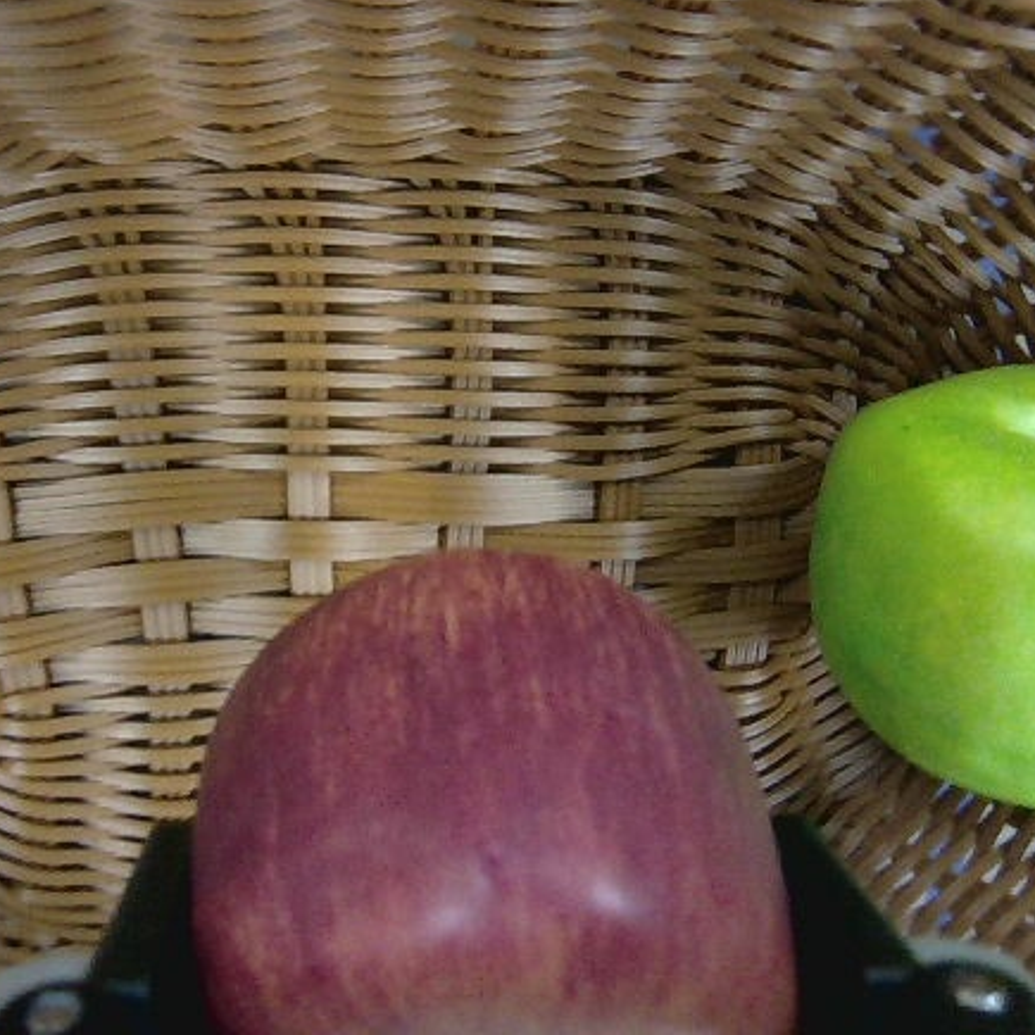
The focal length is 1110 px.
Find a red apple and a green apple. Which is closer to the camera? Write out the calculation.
Red apple: at (486, 814), depth: about 11.6 cm
Green apple: at (983, 510), depth: about 18.3 cm
Depths: 11.6 < 18.3
Closer: red apple
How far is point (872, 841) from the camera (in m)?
0.253
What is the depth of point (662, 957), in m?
0.113
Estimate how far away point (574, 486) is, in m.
0.232
